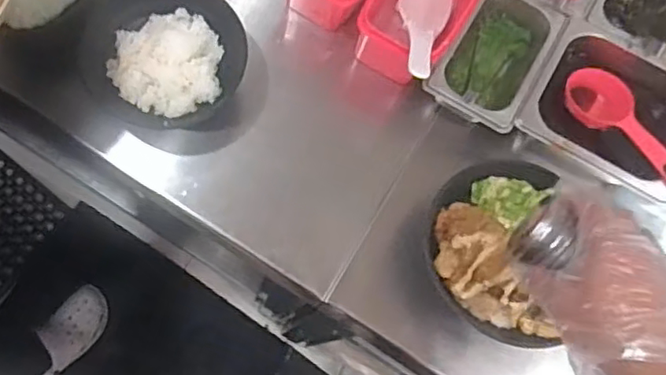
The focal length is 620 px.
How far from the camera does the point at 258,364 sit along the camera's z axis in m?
1.378

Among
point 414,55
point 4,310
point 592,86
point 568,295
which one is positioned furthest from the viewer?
point 4,310

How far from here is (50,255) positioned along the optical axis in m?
1.378

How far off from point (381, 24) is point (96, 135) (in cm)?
36.4

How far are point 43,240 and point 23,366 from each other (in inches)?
11.19

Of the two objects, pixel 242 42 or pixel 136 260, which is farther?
pixel 136 260

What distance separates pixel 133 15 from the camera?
2.257 feet

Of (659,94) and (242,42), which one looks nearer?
(242,42)

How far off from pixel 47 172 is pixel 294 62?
934 millimetres

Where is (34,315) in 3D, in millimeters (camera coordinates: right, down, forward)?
(-686, 296, 1347)

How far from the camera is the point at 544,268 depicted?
549 millimetres

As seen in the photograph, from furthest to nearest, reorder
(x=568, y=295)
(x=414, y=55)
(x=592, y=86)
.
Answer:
(x=592, y=86)
(x=414, y=55)
(x=568, y=295)

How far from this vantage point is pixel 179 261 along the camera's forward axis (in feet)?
4.778

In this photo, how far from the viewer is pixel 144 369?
4.416 feet

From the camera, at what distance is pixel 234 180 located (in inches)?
28.04

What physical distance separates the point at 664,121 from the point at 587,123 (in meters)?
0.093

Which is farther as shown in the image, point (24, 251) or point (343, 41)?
point (24, 251)

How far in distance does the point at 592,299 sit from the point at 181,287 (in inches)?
42.43

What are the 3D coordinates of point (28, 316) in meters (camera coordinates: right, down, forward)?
(-0.698, 0.297, 1.343)

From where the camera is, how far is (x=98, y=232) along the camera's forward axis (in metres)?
1.427

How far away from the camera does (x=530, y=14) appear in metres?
0.782

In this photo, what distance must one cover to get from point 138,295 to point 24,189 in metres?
0.382

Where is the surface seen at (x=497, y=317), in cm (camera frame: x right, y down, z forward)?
(15.7, 12.7, 65.5)
